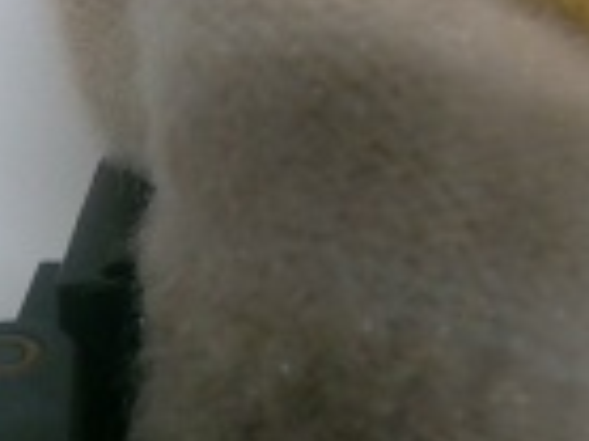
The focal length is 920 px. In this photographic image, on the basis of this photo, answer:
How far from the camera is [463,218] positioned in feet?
0.208

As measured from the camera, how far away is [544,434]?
0.211ft

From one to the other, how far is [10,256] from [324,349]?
8.3 cm

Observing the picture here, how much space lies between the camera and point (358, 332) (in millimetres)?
64

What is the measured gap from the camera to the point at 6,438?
0.067 m

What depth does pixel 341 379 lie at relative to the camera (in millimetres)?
65

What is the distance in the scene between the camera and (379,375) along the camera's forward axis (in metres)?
0.064

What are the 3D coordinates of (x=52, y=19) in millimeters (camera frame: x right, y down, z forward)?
(-35, -29, 131)

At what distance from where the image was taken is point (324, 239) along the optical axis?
0.065 metres

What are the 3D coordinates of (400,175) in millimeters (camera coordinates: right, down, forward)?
(7, -3, 63)

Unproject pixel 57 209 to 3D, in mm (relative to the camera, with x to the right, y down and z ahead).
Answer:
(-36, -2, 136)

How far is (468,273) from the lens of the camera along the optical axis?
0.064 meters

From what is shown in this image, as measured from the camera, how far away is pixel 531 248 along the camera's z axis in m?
0.064
